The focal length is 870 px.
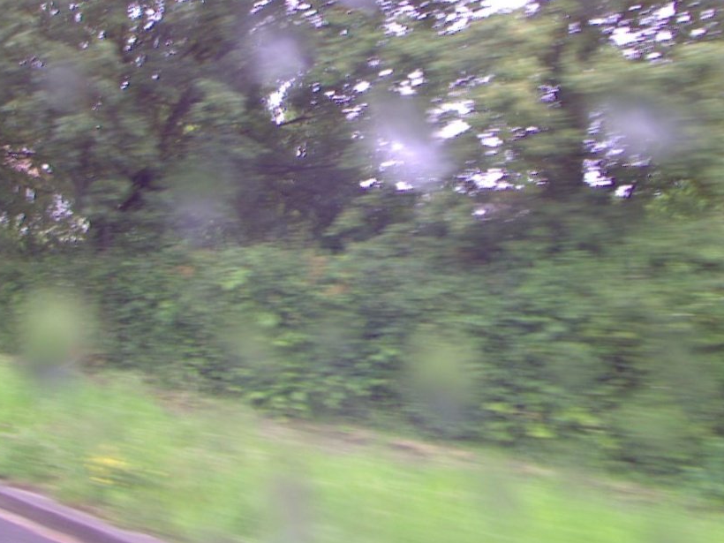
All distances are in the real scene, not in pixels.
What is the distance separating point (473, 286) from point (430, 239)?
127 centimetres

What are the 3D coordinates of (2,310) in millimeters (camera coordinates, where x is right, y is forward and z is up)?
(-5974, 14332, -628)

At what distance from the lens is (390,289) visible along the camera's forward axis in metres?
10.8

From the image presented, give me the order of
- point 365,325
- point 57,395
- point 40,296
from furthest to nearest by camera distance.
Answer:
point 40,296 → point 365,325 → point 57,395

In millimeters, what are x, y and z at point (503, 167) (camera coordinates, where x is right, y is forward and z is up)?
(1558, 9741, 1094)

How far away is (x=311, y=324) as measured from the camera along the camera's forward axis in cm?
1118

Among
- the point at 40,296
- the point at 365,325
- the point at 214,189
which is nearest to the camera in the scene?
the point at 365,325

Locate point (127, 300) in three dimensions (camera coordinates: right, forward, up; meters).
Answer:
(-3.52, 13.00, -0.42)

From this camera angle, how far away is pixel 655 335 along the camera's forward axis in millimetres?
8929

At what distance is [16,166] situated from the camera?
2109cm

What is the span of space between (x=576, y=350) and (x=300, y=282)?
155 inches

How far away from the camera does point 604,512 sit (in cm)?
609

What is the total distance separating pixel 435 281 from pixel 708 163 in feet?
10.8

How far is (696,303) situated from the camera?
8.84 m

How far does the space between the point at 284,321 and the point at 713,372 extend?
17.4 feet

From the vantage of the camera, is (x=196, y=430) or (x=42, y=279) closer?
(x=196, y=430)

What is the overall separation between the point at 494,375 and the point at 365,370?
5.69 ft

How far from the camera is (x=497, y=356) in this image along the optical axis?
390 inches

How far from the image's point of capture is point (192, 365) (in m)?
12.2

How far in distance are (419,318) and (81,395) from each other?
4135 mm

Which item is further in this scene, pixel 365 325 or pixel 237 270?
pixel 237 270

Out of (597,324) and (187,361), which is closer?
(597,324)

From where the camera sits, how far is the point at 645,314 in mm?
8868
